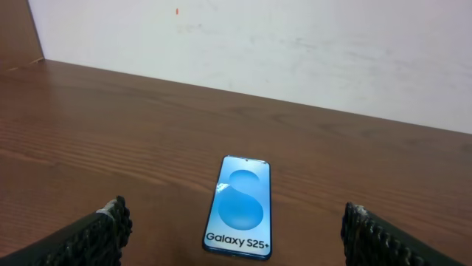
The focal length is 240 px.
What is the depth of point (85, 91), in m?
0.505
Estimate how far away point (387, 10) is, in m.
0.492
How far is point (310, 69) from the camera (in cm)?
56.5
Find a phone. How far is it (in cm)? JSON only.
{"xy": [238, 231], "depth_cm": 26.8}
